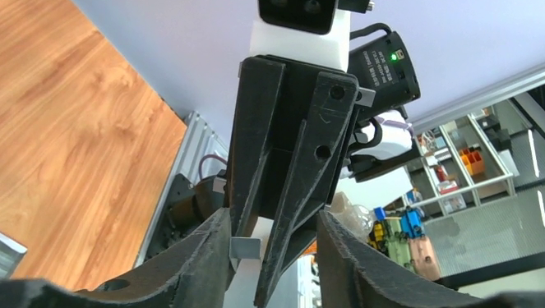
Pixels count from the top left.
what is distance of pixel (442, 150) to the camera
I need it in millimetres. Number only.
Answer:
4569
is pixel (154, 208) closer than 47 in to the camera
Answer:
Yes
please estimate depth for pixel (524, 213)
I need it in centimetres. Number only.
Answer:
399.1
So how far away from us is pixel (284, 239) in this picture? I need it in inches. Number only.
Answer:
6.5
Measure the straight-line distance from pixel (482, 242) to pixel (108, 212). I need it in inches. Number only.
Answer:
176.6
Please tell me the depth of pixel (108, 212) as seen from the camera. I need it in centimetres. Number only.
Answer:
53.6
